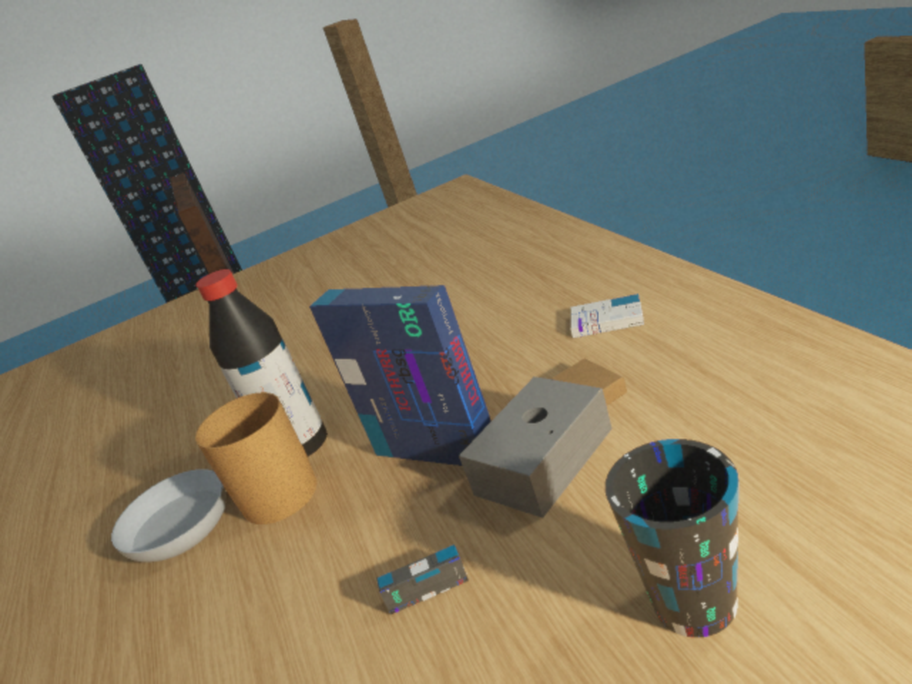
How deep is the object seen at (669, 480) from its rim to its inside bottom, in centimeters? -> 9.1
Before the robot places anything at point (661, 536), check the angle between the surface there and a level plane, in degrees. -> 85
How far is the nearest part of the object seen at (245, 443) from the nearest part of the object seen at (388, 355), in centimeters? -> 5.2
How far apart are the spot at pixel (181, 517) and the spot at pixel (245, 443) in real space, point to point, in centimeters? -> 13.1
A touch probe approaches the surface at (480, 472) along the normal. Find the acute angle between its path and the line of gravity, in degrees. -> 90
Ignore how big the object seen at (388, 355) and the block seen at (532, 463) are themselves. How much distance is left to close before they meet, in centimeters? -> 0.8
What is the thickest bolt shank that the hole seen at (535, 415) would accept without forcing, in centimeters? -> 1.9
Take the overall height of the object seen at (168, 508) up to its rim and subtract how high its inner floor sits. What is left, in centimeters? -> 1.8
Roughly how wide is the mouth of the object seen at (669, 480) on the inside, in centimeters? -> 5.7
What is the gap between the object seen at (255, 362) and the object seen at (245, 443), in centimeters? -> 0.7
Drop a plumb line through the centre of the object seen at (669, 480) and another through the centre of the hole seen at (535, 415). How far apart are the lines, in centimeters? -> 17.3
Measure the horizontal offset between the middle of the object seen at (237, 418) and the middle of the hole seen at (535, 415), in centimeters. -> 23.2
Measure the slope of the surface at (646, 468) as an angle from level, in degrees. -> 84
